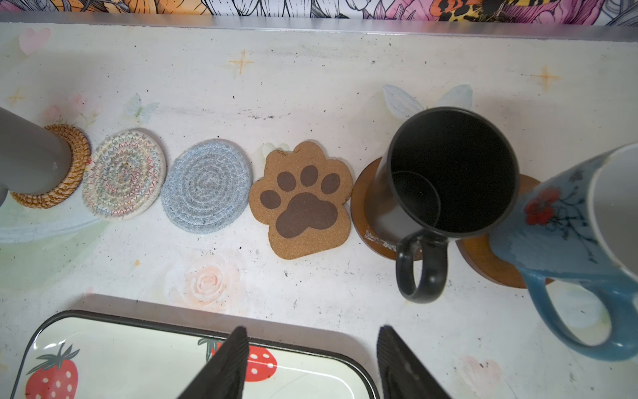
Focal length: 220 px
<question>Which is more close to camera, the blue cup at x=569, y=234 or pixel x=534, y=294?</question>
<answer>the blue cup at x=569, y=234</answer>
<question>Depth reading at pixel x=77, y=213?</question>
<answer>27.3 centimetres</answer>
<question>Can you estimate how far pixel x=374, y=60 is from the blue cup at x=569, y=234?</question>
<answer>25.9 centimetres</answer>
<question>How far are pixel x=534, y=294 and pixel x=64, y=144 from each other?</question>
<answer>51.9 centimetres</answer>
<question>Please give distance of pixel x=452, y=76 from pixel x=502, y=60.</question>
<answer>6.4 centimetres</answer>
